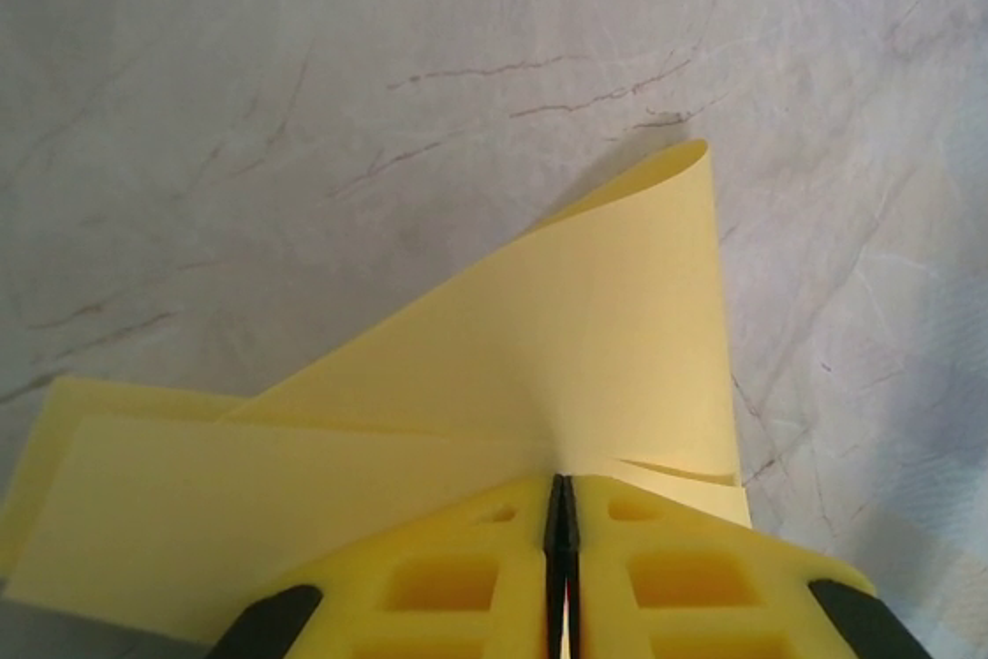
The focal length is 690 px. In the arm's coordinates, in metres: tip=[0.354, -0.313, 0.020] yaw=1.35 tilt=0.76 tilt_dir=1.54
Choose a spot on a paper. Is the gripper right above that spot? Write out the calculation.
Paper: at (599, 335)
Where the gripper would land: (551, 505)
Error right in the image: about 0.006 m
Error up in the image: about 0.024 m
Image right, in the arm's axes = (cos(yaw), sin(yaw)) = (cos(1.35), sin(1.35)) = (0.219, 0.976)
Image up, in the arm's axes = (-sin(yaw), cos(yaw)) = (-0.976, 0.219)
Move = error right * image right + error up * image up = 0.006 * (0.219, 0.976) + 0.024 * (-0.976, 0.219) = (-0.022, 0.011) m
Goal = tip + move = (0.354, -0.313) + (-0.022, 0.011) = (0.332, -0.302) m
Length of the move = sqrt((-0.022)^2 + 0.011^2) = 0.025 m
Lined up (within 0.02 m)? 0.025 >= 0.02, so no
